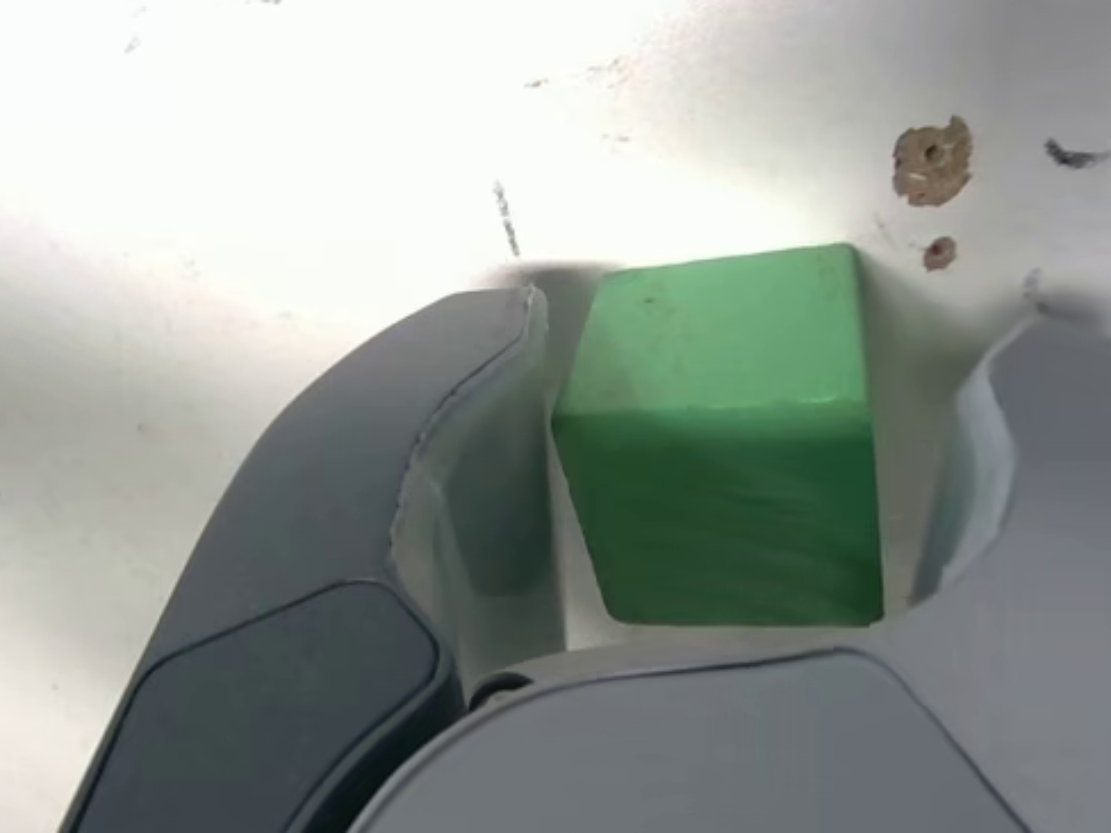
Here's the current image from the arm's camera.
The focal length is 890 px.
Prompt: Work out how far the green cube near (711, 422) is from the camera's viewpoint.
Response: It's about 4.4 in away.

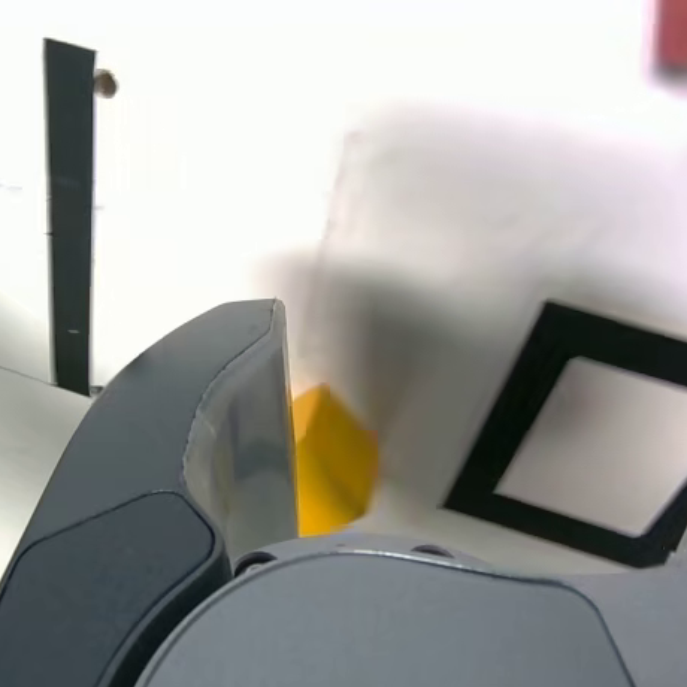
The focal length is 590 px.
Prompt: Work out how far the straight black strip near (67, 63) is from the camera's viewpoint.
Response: It's about 8.0 in away.

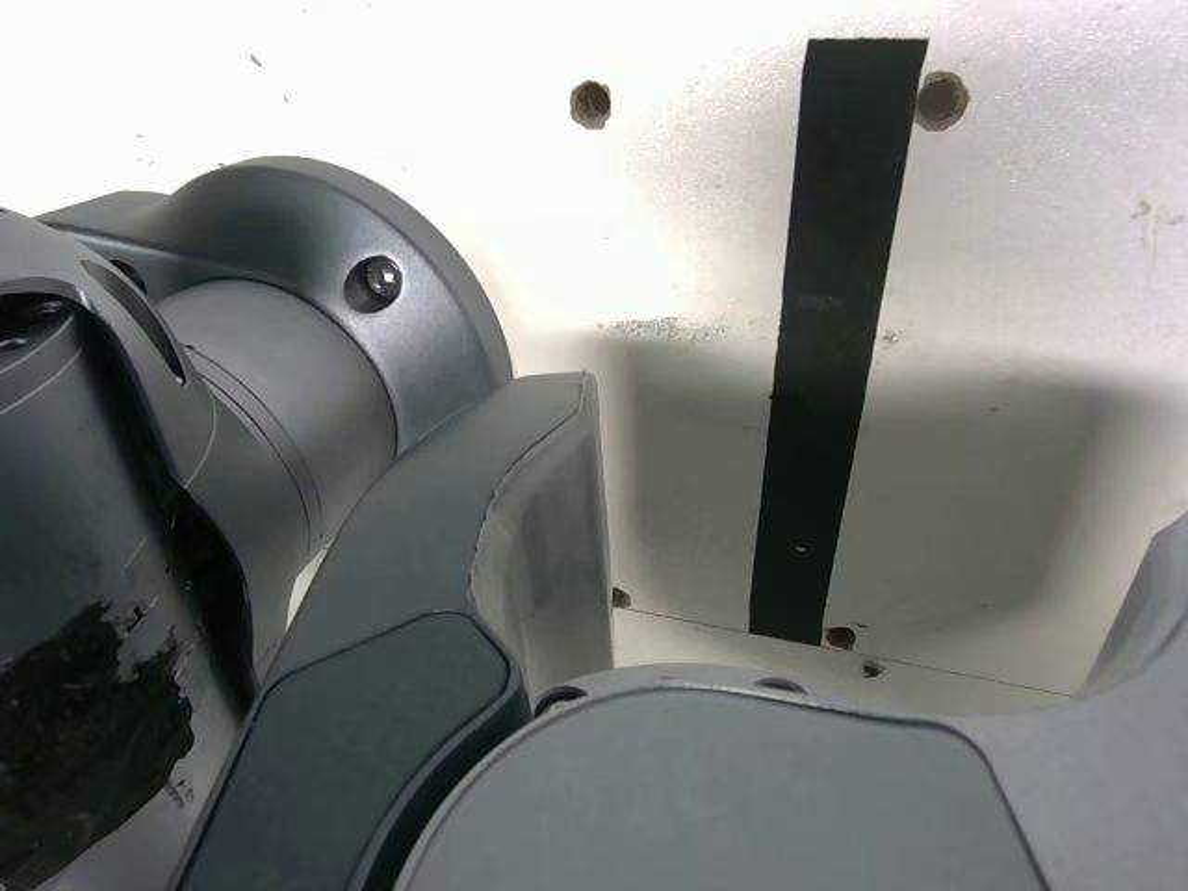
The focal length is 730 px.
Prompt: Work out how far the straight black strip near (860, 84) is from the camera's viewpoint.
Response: It's about 5.1 in away.

